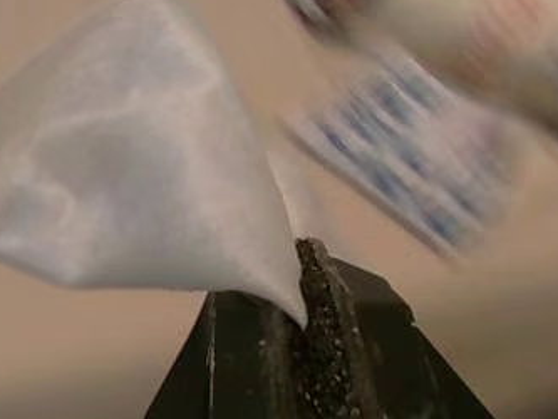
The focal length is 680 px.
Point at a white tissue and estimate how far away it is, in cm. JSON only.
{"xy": [113, 165], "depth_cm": 8.1}
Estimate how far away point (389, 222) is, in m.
0.593
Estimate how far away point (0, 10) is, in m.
0.843
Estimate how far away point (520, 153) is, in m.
0.610
